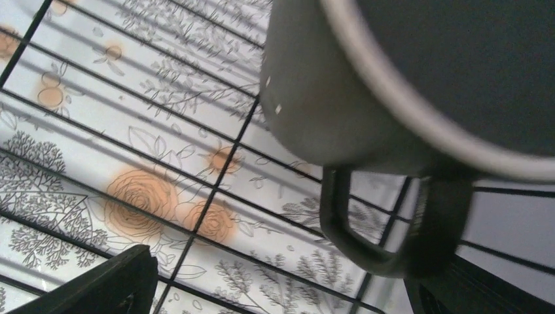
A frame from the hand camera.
Operator: Tell which is farther away: pixel (31, 85) or pixel (506, 262).
Robot: pixel (506, 262)
Operator: Less than 30 cm between the lens and pixel (295, 297)?
Robot: Yes
Operator: Range to pixel (141, 215)? Answer in centimeters.
Robot: 16.3
Operator: Tell me the distance from the viewpoint to pixel (235, 279). Answer in centimeters.
Robot: 16.9
Operator: How far does pixel (249, 207) lie from the point of view of this shot? Answer in centimeters.
Robot: 17.2
